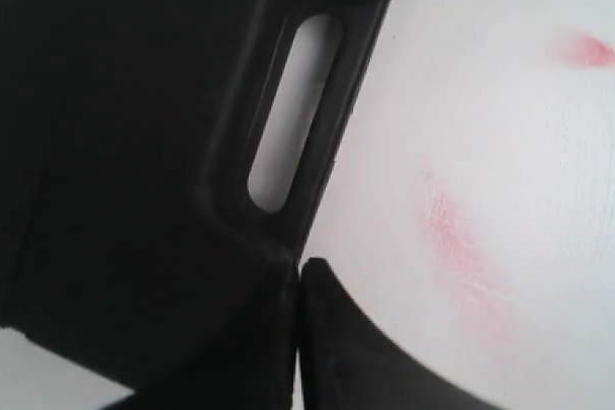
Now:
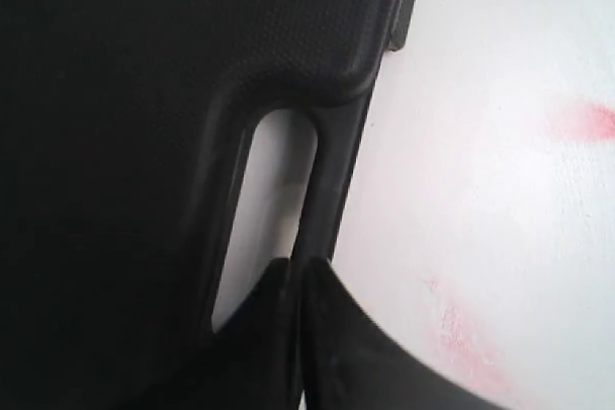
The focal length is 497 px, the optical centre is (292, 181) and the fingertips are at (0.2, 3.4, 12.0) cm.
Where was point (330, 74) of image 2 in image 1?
out of view
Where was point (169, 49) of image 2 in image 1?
out of view
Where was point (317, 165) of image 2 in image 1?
[336, 60]
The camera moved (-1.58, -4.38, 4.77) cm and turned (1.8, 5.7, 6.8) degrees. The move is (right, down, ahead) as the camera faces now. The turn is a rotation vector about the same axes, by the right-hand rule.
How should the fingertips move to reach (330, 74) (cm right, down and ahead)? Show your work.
Match in image 1: out of view, so can't triangulate
Depth by eye ≈ 15.0 cm
Right of the camera = (x − centre x) × depth / focal length = (330 − 292) × 15.0 / 497 = 1.1 cm
Down from the camera = (y − centre y) × depth / focal length = (74 − 181) × 15.0 / 497 = -3.2 cm
Offset = (right, down, depth) − fingertips = (1.1, -3.2, 15.0) − (0.2, 3.4, 12.0) = (0.9, -6.6, 3.0) cm
Between the fingers? no
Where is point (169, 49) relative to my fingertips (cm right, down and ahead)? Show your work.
Match in image 1: out of view, so can't triangulate
Depth by eye ≈ 15.1 cm
Right of the camera = (x − centre x) × depth / focal length = (169 − 292) × 15.1 / 497 = -3.7 cm
Down from the camera = (y − centre y) × depth / focal length = (49 − 181) × 15.1 / 497 = -4.0 cm
Offset = (right, down, depth) − fingertips = (-3.7, -4.0, 15.1) − (0.2, 3.4, 12.0) = (-3.9, -7.4, 3.1) cm
Between the fingers? no
